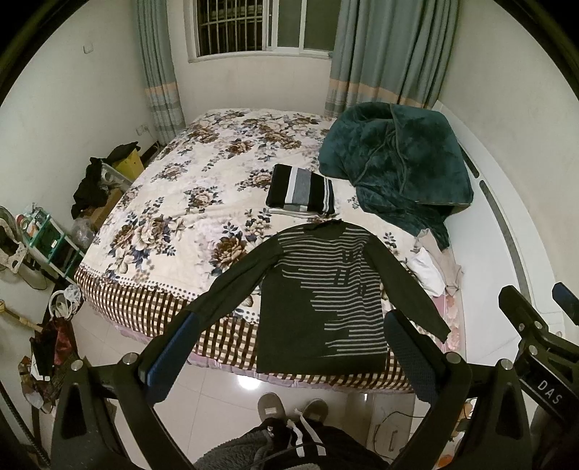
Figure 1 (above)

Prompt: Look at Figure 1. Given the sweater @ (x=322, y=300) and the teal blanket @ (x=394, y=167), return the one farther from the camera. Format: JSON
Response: {"estimate": "teal blanket"}

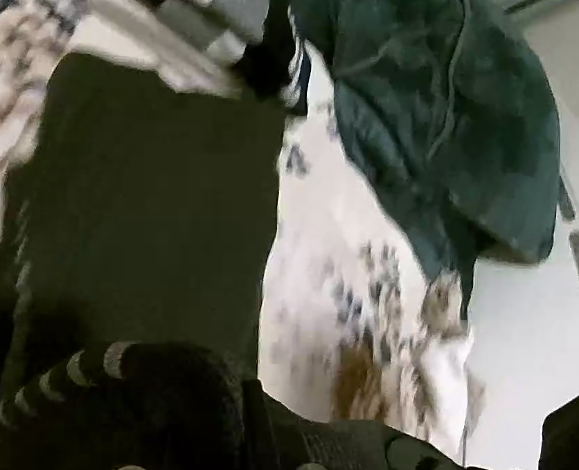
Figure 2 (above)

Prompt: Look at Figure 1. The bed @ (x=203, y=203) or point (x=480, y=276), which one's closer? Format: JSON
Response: {"estimate": "point (x=480, y=276)"}

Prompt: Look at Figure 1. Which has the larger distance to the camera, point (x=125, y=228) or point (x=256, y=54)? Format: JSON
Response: {"estimate": "point (x=256, y=54)"}

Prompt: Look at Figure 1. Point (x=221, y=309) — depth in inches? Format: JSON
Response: {"estimate_in": 27.5}

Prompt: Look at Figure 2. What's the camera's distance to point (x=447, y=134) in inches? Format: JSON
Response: {"estimate_in": 32.2}

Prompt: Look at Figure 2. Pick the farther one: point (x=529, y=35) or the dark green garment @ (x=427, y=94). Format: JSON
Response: {"estimate": "point (x=529, y=35)"}

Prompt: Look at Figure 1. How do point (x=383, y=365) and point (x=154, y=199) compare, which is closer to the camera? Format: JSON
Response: {"estimate": "point (x=383, y=365)"}

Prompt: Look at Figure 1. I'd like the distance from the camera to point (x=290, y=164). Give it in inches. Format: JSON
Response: {"estimate_in": 45.7}

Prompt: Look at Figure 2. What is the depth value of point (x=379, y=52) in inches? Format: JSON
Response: {"estimate_in": 29.9}

